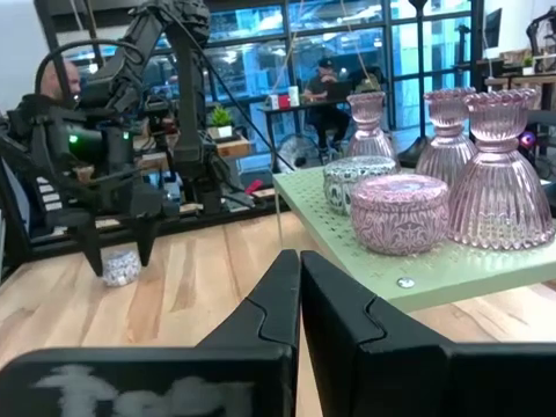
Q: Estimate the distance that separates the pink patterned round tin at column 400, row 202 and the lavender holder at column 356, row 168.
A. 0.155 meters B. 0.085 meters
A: B. 0.085 meters
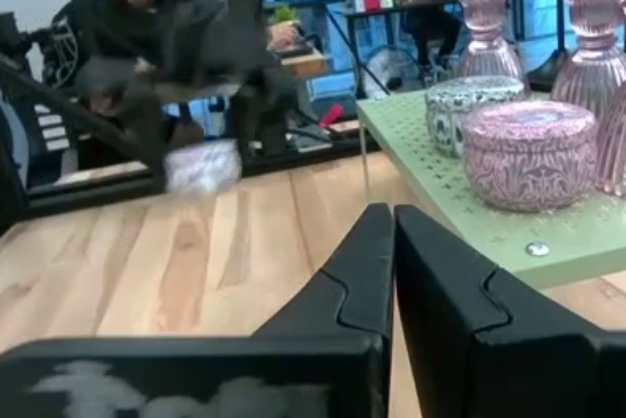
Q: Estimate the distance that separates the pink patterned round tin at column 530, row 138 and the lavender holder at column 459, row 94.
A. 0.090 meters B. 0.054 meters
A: A. 0.090 meters
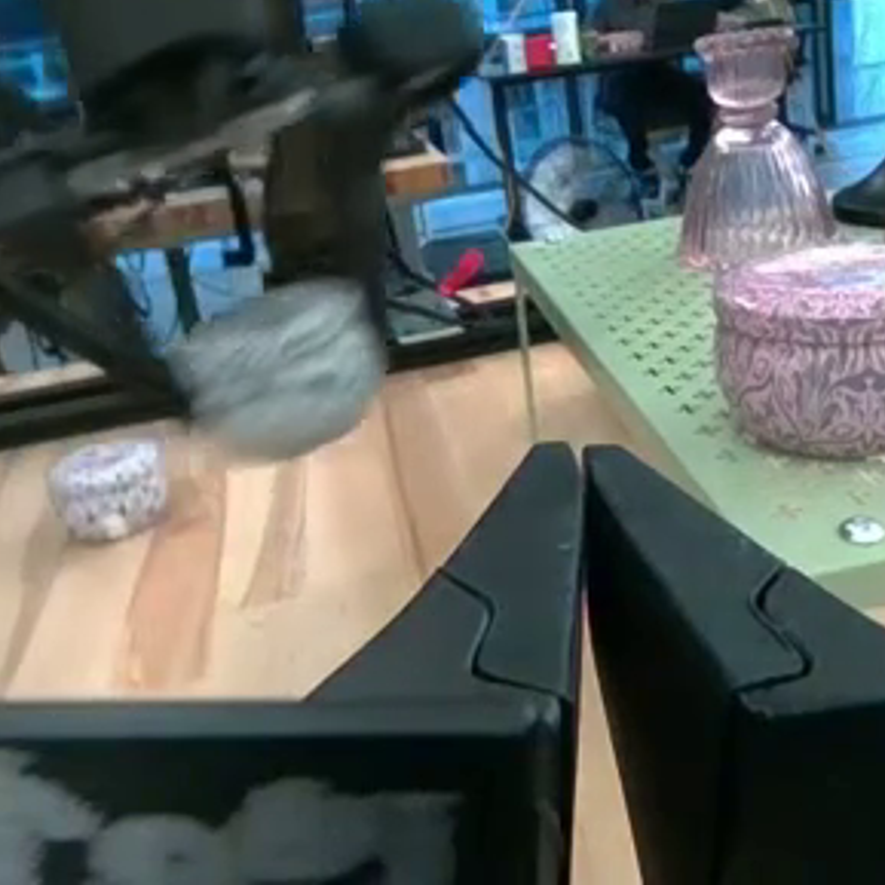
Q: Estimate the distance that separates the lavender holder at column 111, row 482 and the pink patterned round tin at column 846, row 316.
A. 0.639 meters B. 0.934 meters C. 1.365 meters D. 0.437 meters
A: D. 0.437 meters
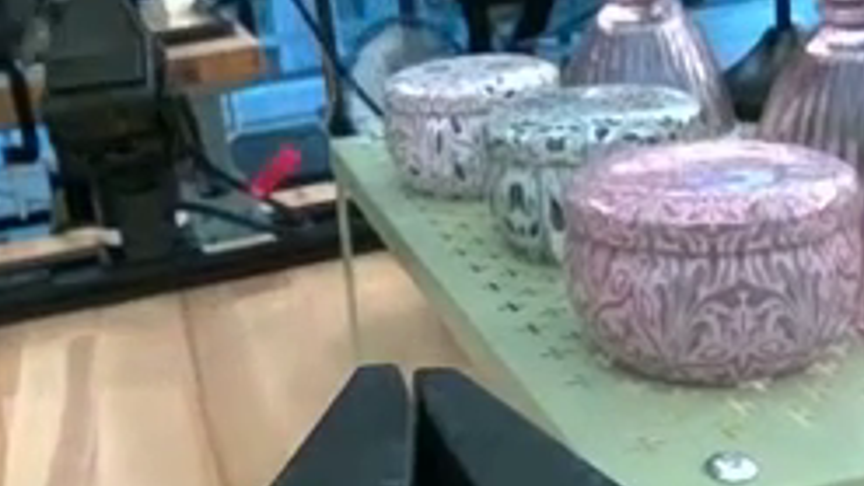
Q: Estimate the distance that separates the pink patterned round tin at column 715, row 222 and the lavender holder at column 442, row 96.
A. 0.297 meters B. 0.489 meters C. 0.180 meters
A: C. 0.180 meters
